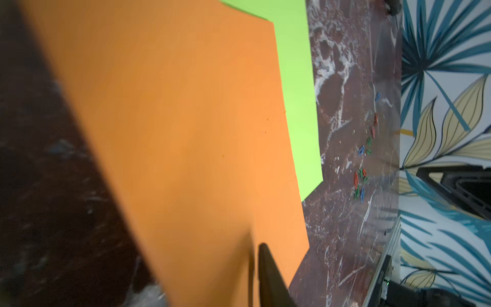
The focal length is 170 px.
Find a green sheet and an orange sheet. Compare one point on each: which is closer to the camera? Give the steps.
Green sheet: pixel (285, 12), depth ≈ 14.6 cm
Orange sheet: pixel (167, 70), depth ≈ 8.1 cm
Compare the depths: 8.1 < 14.6
Closer to the camera: orange sheet
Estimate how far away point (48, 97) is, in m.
0.062
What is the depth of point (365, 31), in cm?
28.8
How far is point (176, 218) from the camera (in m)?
0.092
